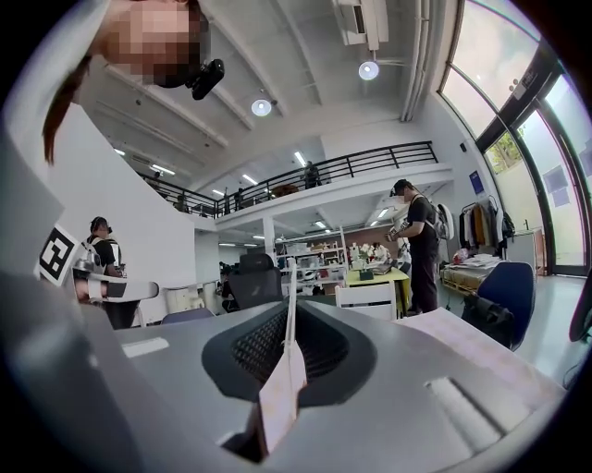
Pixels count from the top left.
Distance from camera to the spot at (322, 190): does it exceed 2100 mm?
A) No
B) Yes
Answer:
B
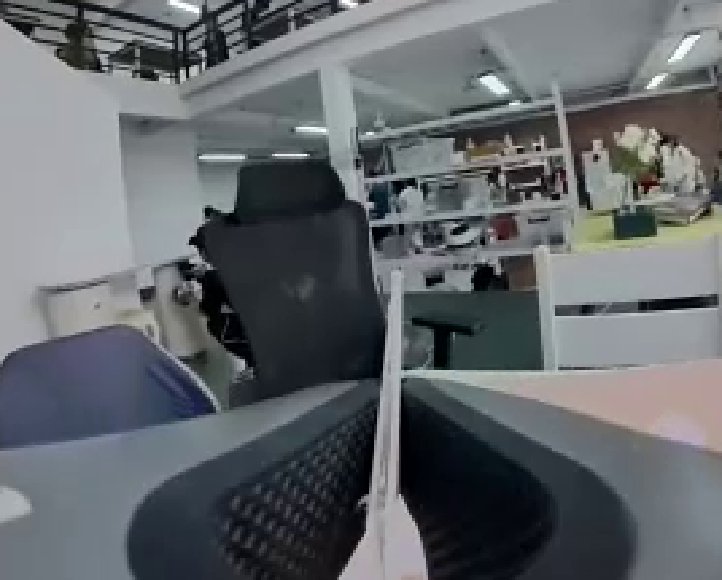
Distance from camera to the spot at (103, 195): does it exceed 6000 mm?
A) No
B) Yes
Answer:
A
